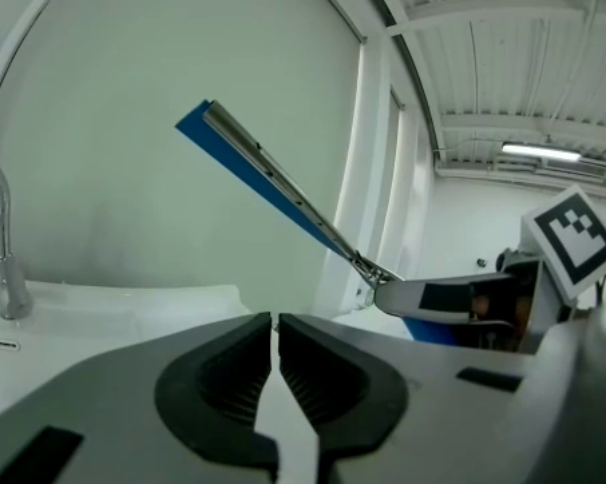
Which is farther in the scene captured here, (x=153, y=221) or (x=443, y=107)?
(x=443, y=107)

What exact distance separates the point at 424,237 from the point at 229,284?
408.3 cm

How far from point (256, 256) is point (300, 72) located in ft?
3.020

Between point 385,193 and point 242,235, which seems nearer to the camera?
point 242,235

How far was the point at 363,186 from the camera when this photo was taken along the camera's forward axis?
1.223m

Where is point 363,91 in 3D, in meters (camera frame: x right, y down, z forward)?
(0.467, -1.054, 1.203)

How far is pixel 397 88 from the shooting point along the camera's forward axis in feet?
5.591

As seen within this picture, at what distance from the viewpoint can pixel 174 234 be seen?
575 millimetres

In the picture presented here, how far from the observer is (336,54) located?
38.14 inches

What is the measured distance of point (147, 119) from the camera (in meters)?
0.409

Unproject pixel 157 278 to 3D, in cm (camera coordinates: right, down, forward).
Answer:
(-47.0, 13.5, 56.0)

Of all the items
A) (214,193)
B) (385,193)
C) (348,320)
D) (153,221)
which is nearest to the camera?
(153,221)

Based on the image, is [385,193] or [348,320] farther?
[385,193]

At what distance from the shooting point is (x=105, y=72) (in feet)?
0.877

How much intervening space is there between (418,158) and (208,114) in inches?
131.50

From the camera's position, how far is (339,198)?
1.294 metres

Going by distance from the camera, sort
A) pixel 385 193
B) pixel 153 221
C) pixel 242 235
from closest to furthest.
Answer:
pixel 153 221 < pixel 242 235 < pixel 385 193

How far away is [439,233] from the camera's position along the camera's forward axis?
370.5 centimetres

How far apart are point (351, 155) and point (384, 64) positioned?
81.0cm

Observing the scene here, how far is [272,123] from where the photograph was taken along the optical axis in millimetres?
755

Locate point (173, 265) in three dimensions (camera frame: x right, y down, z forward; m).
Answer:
(-0.429, 0.089, 0.594)

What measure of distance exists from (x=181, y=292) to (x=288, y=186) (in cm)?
47.7

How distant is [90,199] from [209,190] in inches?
14.69
